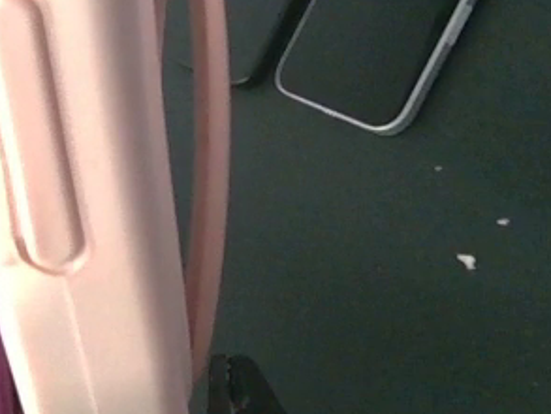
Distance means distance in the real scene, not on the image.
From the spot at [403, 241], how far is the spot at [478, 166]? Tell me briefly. Just about 38 millimetres.
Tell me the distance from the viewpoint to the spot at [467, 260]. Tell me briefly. Depth: 270 millimetres.
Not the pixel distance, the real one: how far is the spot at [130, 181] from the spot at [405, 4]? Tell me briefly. Looks like 276 millimetres.
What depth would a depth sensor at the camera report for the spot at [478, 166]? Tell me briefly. Approximately 277 millimetres.
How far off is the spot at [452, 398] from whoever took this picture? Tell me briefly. Roughly 261 millimetres from the viewpoint.
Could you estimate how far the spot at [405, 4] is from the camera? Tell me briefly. Estimated at 305 millimetres.
